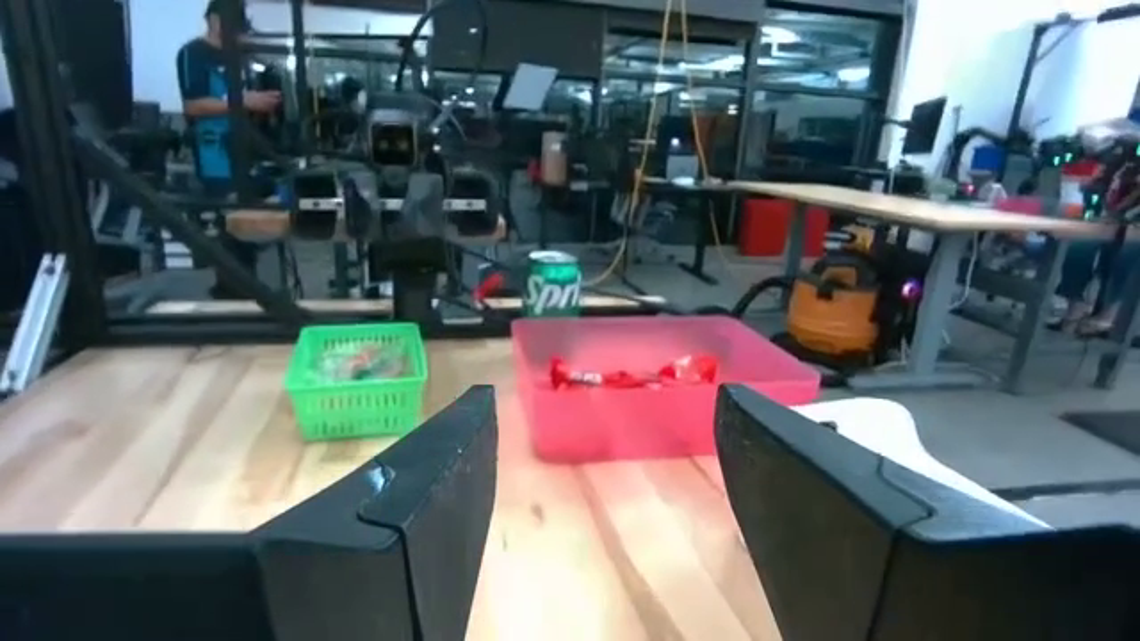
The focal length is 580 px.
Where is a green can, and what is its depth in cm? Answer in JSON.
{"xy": [553, 300], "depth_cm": 63.4}
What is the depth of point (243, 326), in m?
0.69
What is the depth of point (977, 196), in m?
3.42
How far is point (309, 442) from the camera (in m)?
0.48
